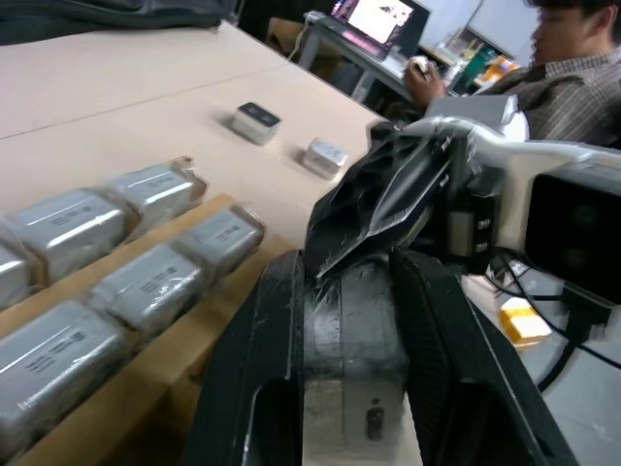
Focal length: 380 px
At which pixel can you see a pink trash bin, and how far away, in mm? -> Not found.
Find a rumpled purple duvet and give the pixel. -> Not in this picture.
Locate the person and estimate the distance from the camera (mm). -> 572,58, 850 millimetres
